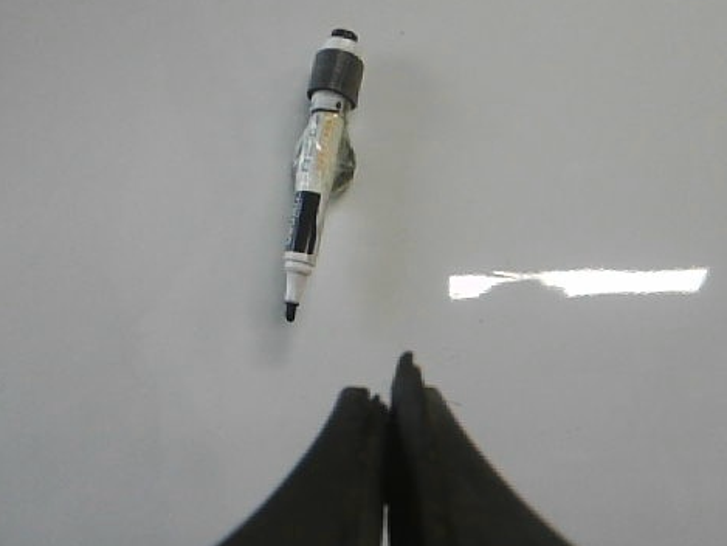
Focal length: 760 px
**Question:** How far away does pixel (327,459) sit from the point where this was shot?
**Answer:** About 3.9 in.

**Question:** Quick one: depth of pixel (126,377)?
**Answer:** About 14.4 in.

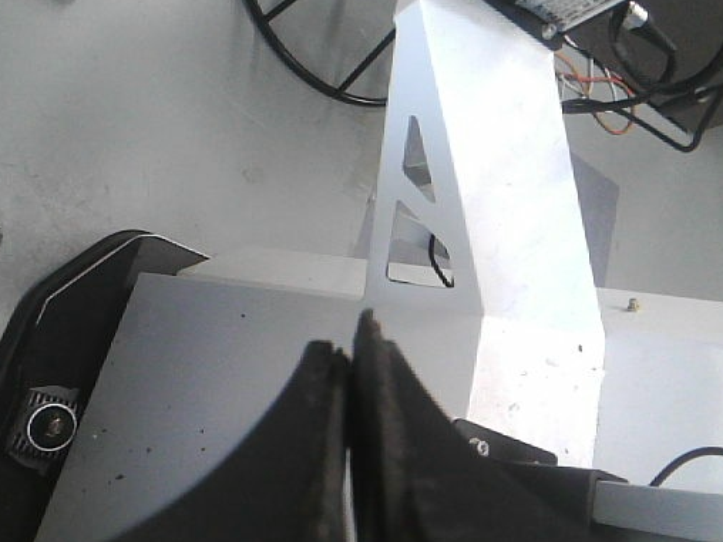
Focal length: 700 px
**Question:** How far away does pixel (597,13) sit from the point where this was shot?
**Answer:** About 15.7 in.

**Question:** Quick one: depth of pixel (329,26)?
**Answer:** About 52.5 in.

